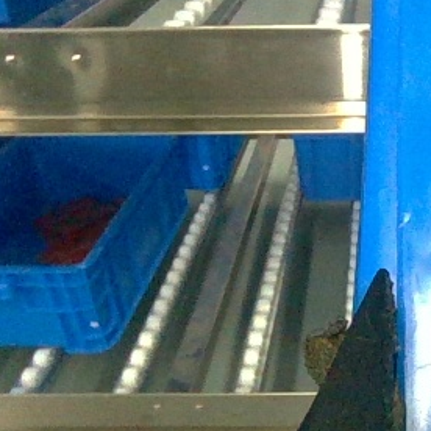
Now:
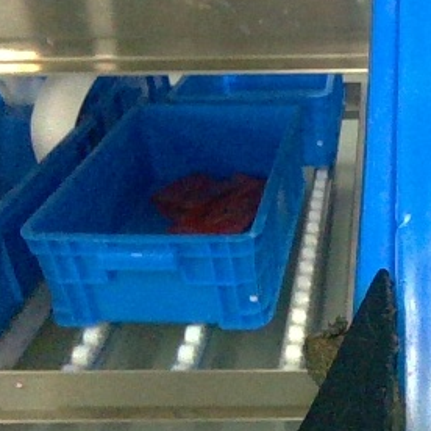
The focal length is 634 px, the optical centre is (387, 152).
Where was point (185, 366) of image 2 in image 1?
[25, 388]
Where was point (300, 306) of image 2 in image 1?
[149, 330]
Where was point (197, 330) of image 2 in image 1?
[46, 353]
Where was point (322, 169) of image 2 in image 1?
[210, 192]
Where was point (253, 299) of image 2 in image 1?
[94, 324]
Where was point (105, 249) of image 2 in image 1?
out of view
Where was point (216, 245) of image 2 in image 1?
[50, 276]
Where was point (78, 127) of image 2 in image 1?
out of view
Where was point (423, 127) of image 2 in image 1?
moved
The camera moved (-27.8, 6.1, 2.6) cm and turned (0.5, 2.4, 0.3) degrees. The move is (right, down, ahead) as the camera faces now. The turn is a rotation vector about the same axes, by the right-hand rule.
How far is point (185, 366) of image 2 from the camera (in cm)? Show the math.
In image 1: (25, 388)
Lens distortion: small
With the camera's turn undone = (25, 388) rotated by (-0.5, -2.4, -0.3) degrees = (-11, 402)
Parallax in x = -11 - 185 = -196 px
Pixels from centre = -11 - 387 = -398 px
Depth = (focal length * move right - pixels from centre * move ahead) / parallax = (634 * (-27.8) - (-398) * 2.6) / (-196) = (-17625.2 - (-1034.8)) / (-196) = -16590.4 / (-196) = 84.6 cm
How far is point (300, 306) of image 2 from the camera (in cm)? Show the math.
In image 1: (149, 330)
Lens distortion: small
With the camera's turn undone = (149, 330) rotated by (-0.5, -2.4, -0.3) degrees = (119, 340)
Parallax in x = 119 - 300 = -181 px
Pixels from centre = 119 - 387 = -268 px
Depth = (focal length * move right - pixels from centre * move ahead) / parallax = (634 * (-27.8) - (-268) * 2.6) / (-181) = (-17625.2 - (-696.8)) / (-181) = -16928.4 / (-181) = 93.5 cm
